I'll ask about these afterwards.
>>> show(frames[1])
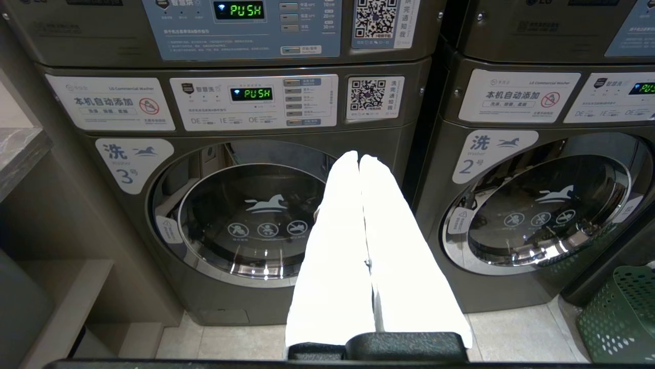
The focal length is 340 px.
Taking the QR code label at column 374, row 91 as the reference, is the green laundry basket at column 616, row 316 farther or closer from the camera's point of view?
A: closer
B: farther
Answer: B
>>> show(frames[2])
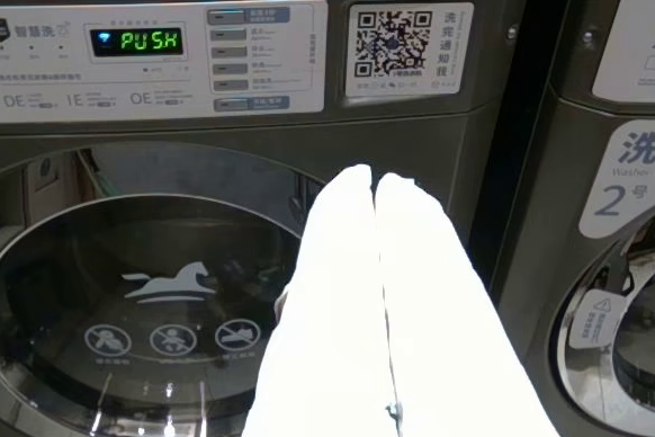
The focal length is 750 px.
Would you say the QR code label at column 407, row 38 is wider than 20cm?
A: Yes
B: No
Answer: B
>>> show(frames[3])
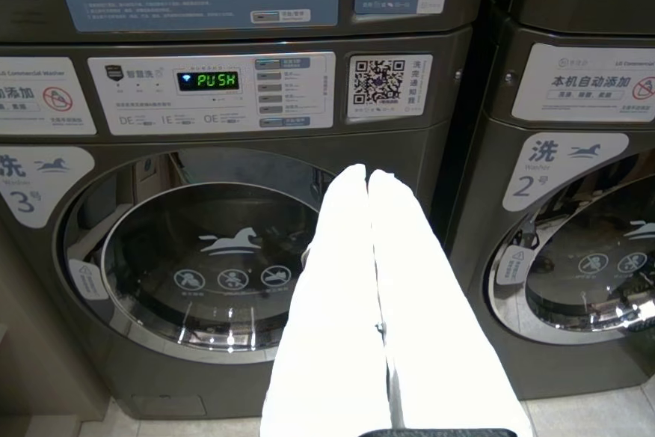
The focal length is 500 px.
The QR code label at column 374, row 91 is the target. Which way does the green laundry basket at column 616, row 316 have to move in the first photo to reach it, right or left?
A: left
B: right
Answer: A
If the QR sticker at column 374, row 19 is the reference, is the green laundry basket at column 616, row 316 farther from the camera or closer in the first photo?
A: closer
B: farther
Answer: B
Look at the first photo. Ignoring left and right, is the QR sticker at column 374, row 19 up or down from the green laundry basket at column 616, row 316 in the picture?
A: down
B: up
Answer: B
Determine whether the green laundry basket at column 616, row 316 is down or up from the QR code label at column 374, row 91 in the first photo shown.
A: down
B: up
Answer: A
